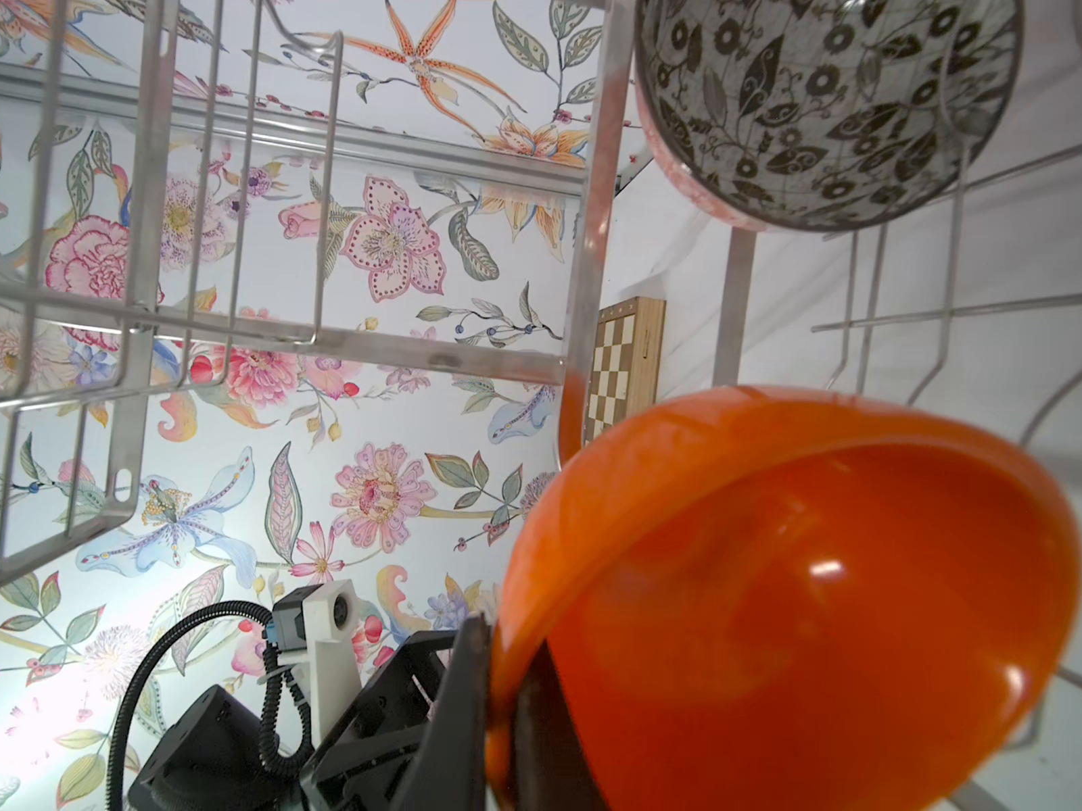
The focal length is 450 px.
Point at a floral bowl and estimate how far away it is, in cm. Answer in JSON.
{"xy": [798, 103], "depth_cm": 18.4}
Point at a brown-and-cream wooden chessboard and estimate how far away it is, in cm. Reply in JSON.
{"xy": [631, 325], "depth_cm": 43.9}
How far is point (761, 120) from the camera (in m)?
0.186
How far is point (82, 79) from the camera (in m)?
0.577
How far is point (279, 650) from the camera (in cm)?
30.6
